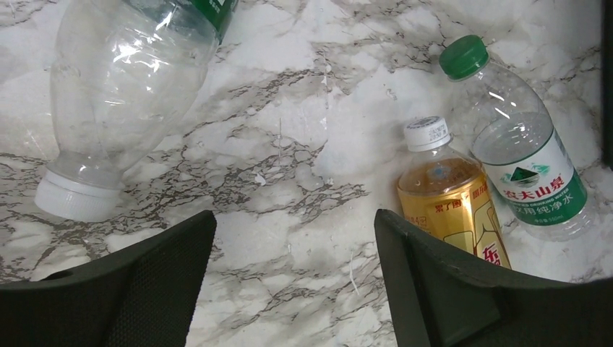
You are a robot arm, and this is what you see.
> Please identify whether the label at (537, 182) or the bottle at (443, 191) is farther from the gripper's fingertips.
The label.
> In the camera image, which side of the green cap at (465, 57) is the gripper on: left or right?
Left.
> The bottle at (443, 191) remains still. In the picture, must the green cap at (465, 57) travel down or up to get to it?
Down.
